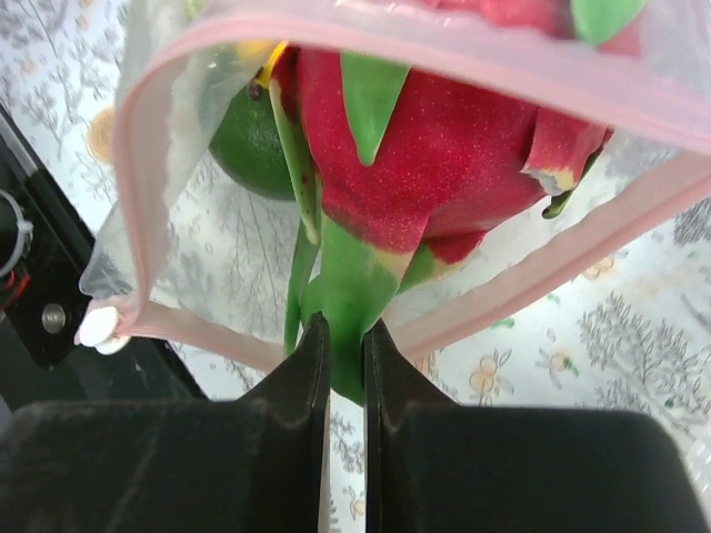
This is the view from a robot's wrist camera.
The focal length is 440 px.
[INFO] the white zip slider at (x=98, y=328) distance to camera: 148 millimetres
[INFO] farther of the point at (x=468, y=108) and the point at (x=614, y=361): the point at (x=614, y=361)
[INFO] measured depth of the red dragon-fruit toy at (x=444, y=156): 99 millimetres
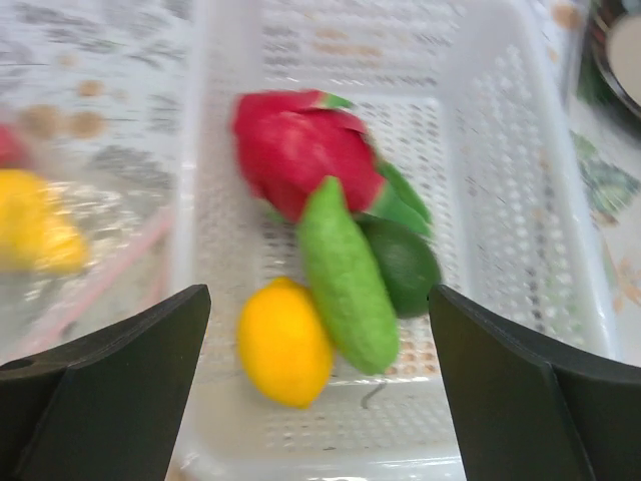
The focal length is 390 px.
[INFO] the point at (x=293, y=30) distance to camera: 356 millimetres
[INFO] farther of the point at (x=439, y=454) and the yellow lemon at (x=283, y=341): the yellow lemon at (x=283, y=341)
[INFO] measured depth of the point at (x=184, y=262): 209 millimetres
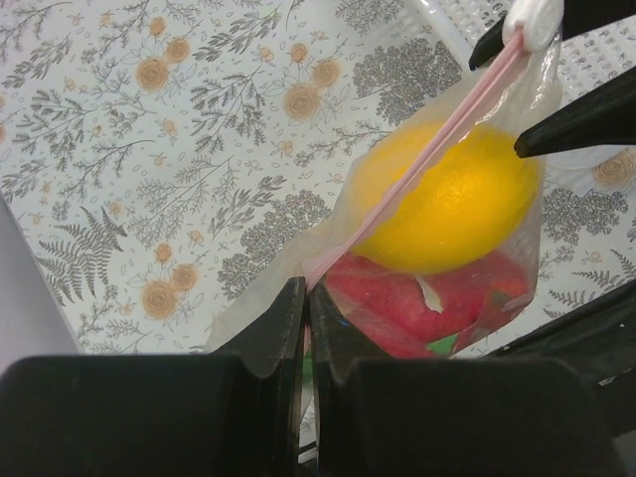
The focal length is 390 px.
[INFO] the white basket at (x=601, y=55) distance to camera: 383 millimetres
[INFO] farther of the point at (x=146, y=165) and the pink zip strip at (x=417, y=164): the point at (x=146, y=165)
[INFO] measured depth of the white slider at (x=535, y=18): 110 millimetres
